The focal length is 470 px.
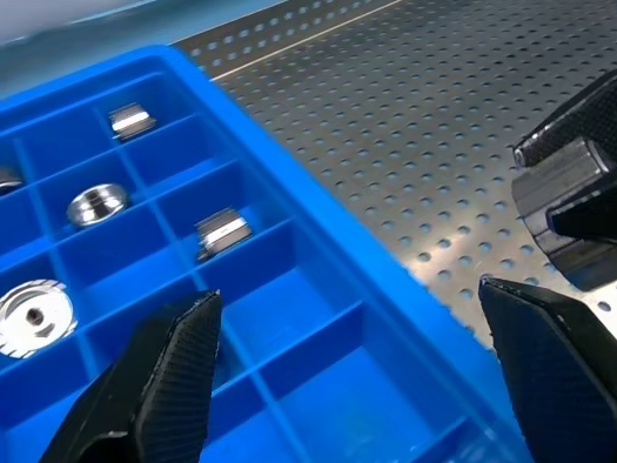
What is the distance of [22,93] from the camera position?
282mm

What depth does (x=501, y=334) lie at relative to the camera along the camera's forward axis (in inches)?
3.70

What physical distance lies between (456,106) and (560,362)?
31.4 cm

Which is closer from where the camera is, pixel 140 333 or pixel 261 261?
pixel 140 333

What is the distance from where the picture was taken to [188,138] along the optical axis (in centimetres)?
29.0

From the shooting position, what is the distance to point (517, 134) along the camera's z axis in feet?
1.07

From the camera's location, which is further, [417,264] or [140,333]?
[417,264]

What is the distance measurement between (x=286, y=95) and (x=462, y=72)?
14.7cm

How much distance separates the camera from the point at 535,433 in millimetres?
79

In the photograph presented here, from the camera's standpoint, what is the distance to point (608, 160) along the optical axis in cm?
9.8

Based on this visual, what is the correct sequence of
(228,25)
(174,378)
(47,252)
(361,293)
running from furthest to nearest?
(228,25), (47,252), (361,293), (174,378)

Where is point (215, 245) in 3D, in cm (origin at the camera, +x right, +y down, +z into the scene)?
(-4.5, 0.7, 22.7)

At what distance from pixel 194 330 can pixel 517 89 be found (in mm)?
353

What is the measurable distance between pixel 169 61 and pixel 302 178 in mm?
143

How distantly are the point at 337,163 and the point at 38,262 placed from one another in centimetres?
19.5

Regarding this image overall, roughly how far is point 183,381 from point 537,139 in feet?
0.33

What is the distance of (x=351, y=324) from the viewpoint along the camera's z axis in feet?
0.65

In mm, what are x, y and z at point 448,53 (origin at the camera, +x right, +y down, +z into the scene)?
(122, -156, 405)

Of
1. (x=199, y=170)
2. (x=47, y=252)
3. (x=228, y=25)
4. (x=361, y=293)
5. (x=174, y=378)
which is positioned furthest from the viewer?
(x=228, y=25)

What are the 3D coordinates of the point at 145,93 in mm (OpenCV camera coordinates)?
(-110, -93, 313)

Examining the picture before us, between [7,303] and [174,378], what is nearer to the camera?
[174,378]

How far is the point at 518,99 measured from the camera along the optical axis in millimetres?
352

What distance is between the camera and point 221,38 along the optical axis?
1.415ft
